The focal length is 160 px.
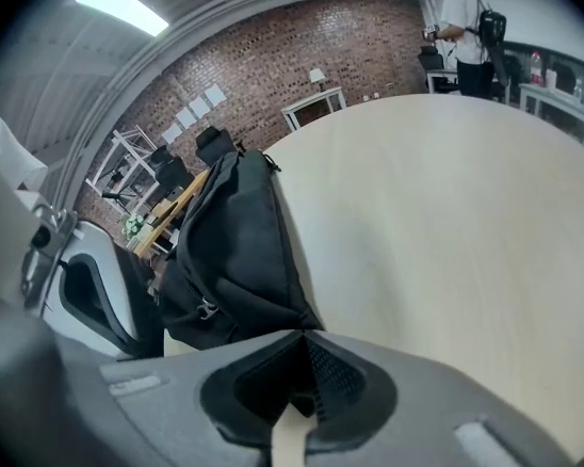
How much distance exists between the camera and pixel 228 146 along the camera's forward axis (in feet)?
6.836

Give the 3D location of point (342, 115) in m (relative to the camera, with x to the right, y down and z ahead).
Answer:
(0.168, -0.420, 0.489)

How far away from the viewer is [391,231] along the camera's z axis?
16.2cm

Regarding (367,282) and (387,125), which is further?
(387,125)

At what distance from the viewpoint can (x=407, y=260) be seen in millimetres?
135

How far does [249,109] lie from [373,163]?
277.5 centimetres

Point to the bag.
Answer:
(233, 244)

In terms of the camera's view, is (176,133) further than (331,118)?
Yes

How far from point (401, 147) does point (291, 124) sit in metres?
2.721

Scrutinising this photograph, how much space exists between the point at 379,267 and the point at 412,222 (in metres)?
0.070

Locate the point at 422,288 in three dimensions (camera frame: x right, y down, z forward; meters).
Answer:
(0.118, 0.048, 0.113)

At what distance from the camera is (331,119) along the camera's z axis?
504 millimetres

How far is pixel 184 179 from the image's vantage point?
1.251 m

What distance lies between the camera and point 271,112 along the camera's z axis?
228.9 cm

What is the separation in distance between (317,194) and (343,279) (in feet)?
0.506

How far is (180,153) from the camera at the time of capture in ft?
7.554

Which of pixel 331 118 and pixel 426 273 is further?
pixel 331 118

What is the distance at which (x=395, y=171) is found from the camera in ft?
0.702
